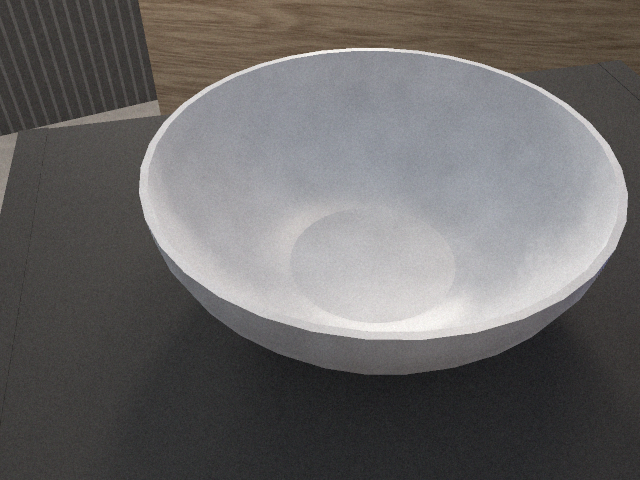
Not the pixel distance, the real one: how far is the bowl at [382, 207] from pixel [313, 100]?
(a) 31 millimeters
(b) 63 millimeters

b

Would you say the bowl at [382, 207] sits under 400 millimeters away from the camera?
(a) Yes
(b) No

a

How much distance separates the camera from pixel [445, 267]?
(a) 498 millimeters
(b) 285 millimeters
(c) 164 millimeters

b

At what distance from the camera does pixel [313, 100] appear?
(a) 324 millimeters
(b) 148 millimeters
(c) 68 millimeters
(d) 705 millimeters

a

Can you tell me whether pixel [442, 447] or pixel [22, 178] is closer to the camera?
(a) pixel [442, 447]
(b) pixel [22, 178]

a

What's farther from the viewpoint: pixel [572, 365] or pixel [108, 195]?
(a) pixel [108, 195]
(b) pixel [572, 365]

a

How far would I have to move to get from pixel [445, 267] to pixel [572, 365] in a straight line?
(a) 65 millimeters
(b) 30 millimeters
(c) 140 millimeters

a

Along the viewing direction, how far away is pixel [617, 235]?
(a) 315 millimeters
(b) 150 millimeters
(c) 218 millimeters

c

